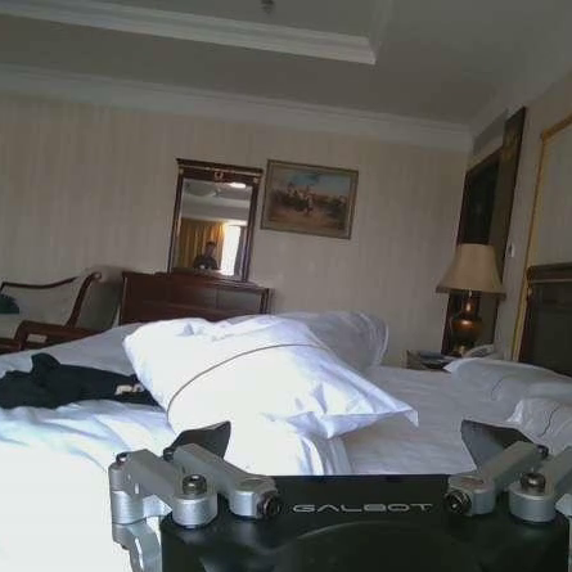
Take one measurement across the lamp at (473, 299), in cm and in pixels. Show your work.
Real span ≈ 54.0 cm
Endpoints: (461, 244), (480, 332)
Apparent span = sqrt((480 - 461)^2 + (332 - 244)^2) = 90 px
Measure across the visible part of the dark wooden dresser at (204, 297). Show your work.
Real span ≈ 110.4 cm
Endpoints: (122, 297), (269, 297)
Apparent span = 269 - 122 = 147 px
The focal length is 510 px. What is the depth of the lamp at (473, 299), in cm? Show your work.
Depth = focal length * real span / apparent span = 510 * 54.0 / 90 = 306.0 cm
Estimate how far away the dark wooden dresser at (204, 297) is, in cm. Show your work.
Depth = focal length * real span / apparent span = 510 * 110.4 / 147 = 383.0 cm
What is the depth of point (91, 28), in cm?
327.6
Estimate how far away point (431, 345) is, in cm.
428.9
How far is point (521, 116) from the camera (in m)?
3.12
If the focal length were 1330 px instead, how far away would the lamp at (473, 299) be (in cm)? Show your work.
Depth = focal length * real span / apparent span = 1330 * 54.0 / 90 = 798.0 cm
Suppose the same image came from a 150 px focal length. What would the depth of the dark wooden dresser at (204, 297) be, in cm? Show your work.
Depth = focal length * real span / apparent span = 150 * 110.4 / 147 = 112.7 cm
